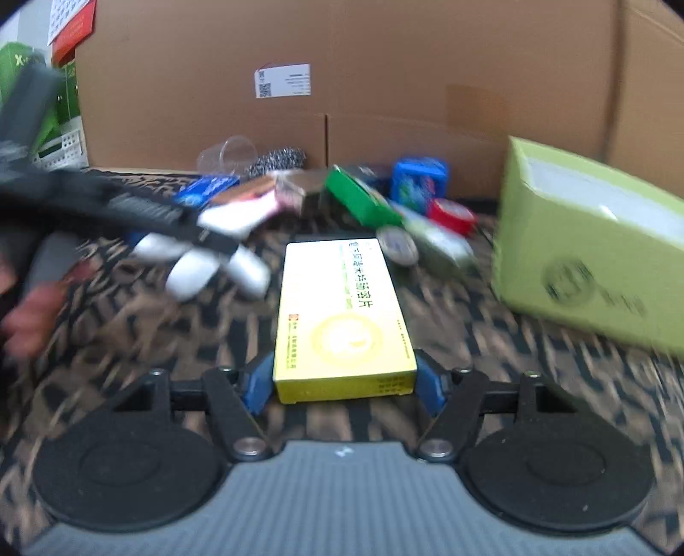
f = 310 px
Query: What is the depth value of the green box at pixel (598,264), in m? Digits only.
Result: 0.150
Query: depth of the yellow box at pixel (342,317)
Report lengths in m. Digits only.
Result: 0.144
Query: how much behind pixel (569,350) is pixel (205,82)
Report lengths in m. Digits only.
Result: 0.204
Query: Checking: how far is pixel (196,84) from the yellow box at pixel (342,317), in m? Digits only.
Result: 0.437
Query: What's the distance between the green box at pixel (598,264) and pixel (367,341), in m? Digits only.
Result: 0.155
